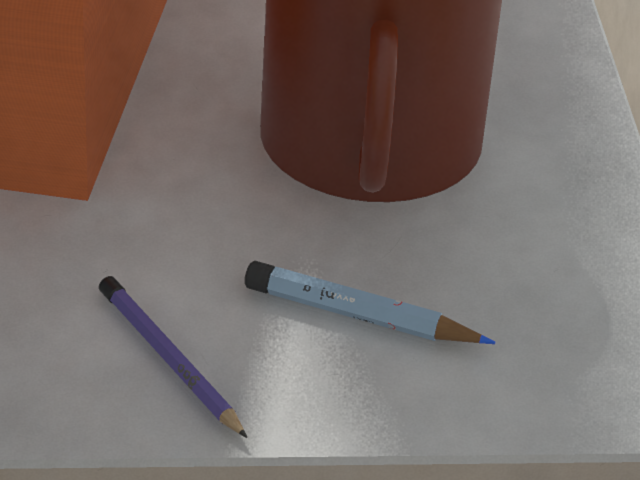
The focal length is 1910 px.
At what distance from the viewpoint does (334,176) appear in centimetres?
72.9

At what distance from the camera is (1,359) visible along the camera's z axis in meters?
0.65

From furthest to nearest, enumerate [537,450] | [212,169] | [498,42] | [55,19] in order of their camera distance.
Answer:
[498,42] > [212,169] > [55,19] > [537,450]

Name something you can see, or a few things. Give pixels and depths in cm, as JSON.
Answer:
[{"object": "mug", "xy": [380, 55], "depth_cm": 66.5}]

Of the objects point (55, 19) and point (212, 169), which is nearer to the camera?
point (55, 19)

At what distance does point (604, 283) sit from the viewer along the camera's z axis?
703 mm

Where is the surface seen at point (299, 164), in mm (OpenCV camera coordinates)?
(-8, -29, 736)

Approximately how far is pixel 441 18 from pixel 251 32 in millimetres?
154

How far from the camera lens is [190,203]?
2.383 ft

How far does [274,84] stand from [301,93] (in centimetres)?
1.8

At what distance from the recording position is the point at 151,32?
0.81 m

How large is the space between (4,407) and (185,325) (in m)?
0.07

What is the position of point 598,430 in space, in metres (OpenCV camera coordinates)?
(0.094, 0.064, 0.643)

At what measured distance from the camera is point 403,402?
0.65 meters

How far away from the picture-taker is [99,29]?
703 millimetres

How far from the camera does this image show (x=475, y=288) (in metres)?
0.70

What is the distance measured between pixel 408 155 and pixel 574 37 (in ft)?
0.48

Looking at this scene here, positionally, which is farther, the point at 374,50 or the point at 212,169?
the point at 212,169
